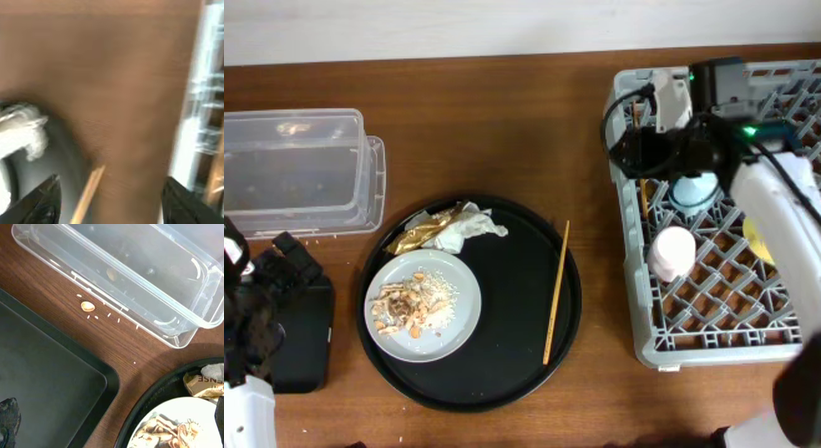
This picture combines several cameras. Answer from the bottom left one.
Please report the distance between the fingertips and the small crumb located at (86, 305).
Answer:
~9.1 inches
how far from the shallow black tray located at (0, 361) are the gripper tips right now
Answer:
~9.0 inches
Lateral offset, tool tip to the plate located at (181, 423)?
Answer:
3.5 inches right
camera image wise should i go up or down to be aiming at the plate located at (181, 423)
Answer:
down
